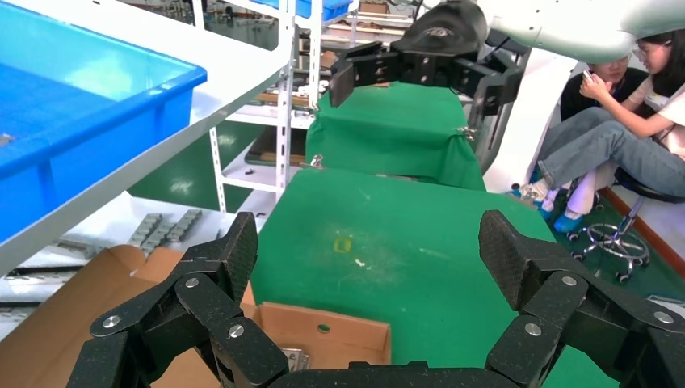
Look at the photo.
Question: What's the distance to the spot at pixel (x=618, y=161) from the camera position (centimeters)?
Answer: I'd say 160.3 cm.

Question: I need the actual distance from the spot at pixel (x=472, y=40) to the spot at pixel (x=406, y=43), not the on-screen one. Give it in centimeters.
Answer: The distance is about 5.9 cm.

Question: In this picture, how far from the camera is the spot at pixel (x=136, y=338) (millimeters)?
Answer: Roughly 93 mm.

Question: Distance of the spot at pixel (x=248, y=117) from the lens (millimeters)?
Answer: Roughly 1479 mm.

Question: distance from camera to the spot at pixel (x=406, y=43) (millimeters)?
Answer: 310 mm or so.

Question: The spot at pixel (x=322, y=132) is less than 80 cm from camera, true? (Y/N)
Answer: N

